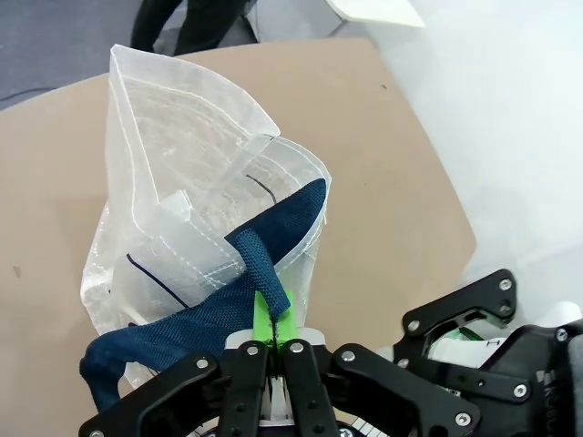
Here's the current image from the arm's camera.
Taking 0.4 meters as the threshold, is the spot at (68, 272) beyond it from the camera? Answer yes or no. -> no
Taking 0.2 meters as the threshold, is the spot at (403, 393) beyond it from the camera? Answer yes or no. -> no
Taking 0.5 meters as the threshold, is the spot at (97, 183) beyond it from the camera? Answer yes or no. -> no
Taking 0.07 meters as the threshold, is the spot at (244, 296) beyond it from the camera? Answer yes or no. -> yes
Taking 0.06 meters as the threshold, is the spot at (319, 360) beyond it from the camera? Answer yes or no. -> yes
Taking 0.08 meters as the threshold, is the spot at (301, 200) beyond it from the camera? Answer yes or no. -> yes
